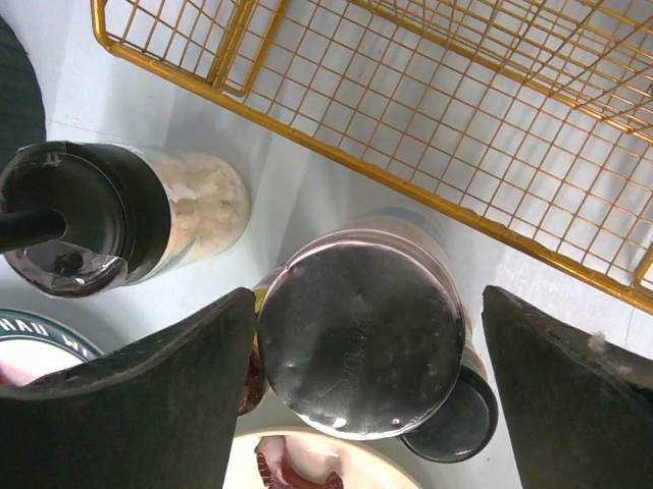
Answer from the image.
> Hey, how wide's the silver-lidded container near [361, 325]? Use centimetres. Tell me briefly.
The silver-lidded container near [361, 325] has a width of 5.6 cm.
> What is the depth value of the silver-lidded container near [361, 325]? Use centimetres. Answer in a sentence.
The z-distance from the camera to the silver-lidded container near [361, 325] is 11.5 cm.
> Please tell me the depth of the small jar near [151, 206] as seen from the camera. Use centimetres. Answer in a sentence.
From the lens, the small jar near [151, 206] is about 17.3 cm away.
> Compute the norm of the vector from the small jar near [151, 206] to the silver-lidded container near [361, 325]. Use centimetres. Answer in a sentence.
The silver-lidded container near [361, 325] lies at a distance from the small jar near [151, 206] of about 10.8 cm.
